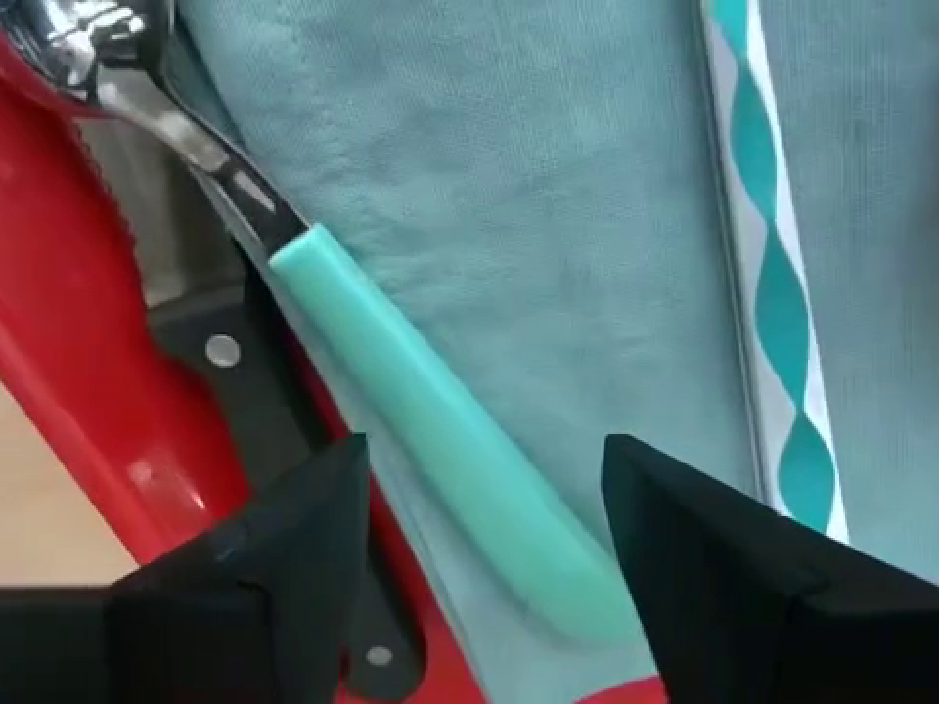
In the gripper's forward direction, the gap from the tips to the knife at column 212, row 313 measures 0.7 cm.
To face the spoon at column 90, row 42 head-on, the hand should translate 5.7 cm left and 6.7 cm up.
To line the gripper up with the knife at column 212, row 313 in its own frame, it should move 4.8 cm left and 2.6 cm up.
